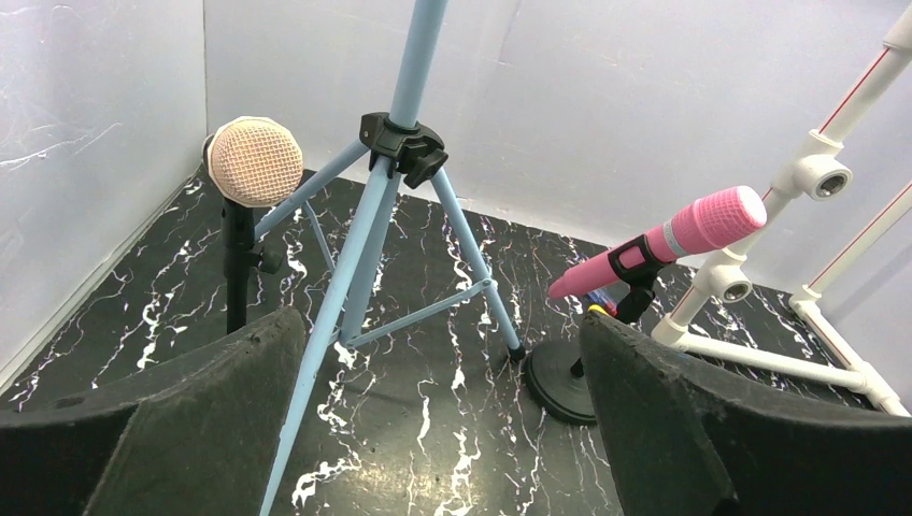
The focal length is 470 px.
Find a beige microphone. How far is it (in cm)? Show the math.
Position in the image: (255, 158)
Edges: (232, 121), (277, 202)
Apparent size = √((277 - 232)² + (202 - 121)²) = 93 px
Actual size ≈ 4.8 cm
Distance from the camera = focal length · actual size / apparent size = 470 · 4.8 / 93 = 24.3 cm
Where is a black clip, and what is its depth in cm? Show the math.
Position in the image: (410, 145)
Edges: (387, 174), (408, 129)
Apparent size = √((408 - 387)² + (174 - 129)²) = 50 px
Actual size ≈ 3.4 cm
Distance from the camera = focal length · actual size / apparent size = 470 · 3.4 / 50 = 32.0 cm
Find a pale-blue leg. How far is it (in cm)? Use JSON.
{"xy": [324, 327], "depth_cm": 31.1}
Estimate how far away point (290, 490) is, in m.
0.373
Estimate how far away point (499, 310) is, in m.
0.488
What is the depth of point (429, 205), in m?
0.769
